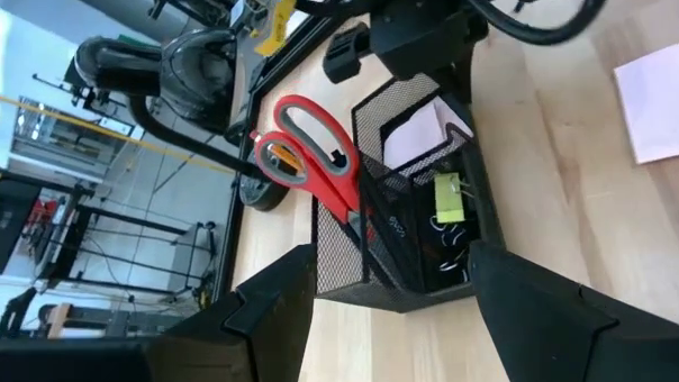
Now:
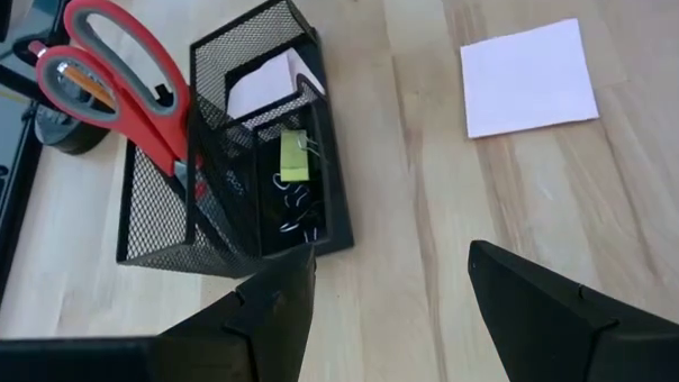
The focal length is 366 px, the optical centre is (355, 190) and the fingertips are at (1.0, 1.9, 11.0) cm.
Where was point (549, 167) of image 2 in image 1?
out of view
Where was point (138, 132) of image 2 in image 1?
[321, 190]
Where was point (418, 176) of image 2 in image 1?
[580, 210]
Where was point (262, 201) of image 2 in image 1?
[422, 242]
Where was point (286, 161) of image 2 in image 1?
[441, 204]
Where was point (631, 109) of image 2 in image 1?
out of view
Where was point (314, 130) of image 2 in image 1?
[465, 173]
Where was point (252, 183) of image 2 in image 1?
[411, 225]
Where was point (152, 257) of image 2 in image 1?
[335, 293]
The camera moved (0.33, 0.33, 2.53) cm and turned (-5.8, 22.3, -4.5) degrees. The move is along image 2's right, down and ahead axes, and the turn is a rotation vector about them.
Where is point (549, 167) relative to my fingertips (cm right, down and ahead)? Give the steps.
Same point in image 1: out of view, so can't triangulate
Estimated depth ~ 21.5 cm
Right of the camera = (x - centre x) * depth / focal length = (549 - 355) * 21.5 / 366 = 11.4 cm
Down from the camera = (y - centre y) * depth / focal length = (167 - 190) * 21.5 / 366 = -1.4 cm
From the fingertips = (right, down, depth) - fingertips = (11.4, -1.4, 21.5) - (1.0, 1.9, 11.0) = (10.4, -3.3, 10.5) cm
Would the fingertips close on that exact spot? no
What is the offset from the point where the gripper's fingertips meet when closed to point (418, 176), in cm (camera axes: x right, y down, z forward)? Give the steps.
Same point in image 1: (580, 210)
Lens distortion: small
With the camera's turn undone = (580, 210) rotated by (5.8, -22.3, 4.5) degrees = (414, 182)
Shift in y = 182 - 176 = 6 px, too small to triangulate
Estimated depth ~ 24.8 cm
Right of the camera = (x - centre x) * depth / focal length = (418 - 355) * 24.8 / 366 = 4.3 cm
Down from the camera = (y - centre y) * depth / focal length = (176 - 190) * 24.8 / 366 = -0.9 cm
From the fingertips = (right, down, depth) - fingertips = (4.3, -0.9, 24.8) - (1.0, 1.9, 11.0) = (3.3, -2.8, 13.8) cm
Would the fingertips close on that exact spot? no
